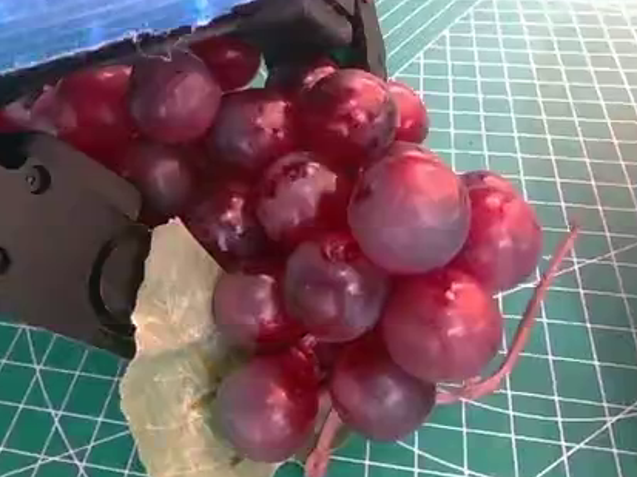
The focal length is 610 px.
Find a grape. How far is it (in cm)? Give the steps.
Pixel: (327, 270)
Edge pixels: (298, 323), (363, 257)
Size in the image = sqrt((363 - 298)^2 + (323 - 257)^2) = 93 px
Real size ≈ 1.5 cm
Distance = focal length * real size / size in the image = 610 * 1.5 / 93 = 9.8 cm
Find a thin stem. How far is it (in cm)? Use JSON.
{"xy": [534, 307], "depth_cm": 14.5}
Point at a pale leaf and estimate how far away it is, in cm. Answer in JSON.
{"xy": [176, 399], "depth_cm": 9.7}
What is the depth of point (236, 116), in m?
0.11
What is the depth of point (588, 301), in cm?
14.7
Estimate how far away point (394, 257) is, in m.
0.09
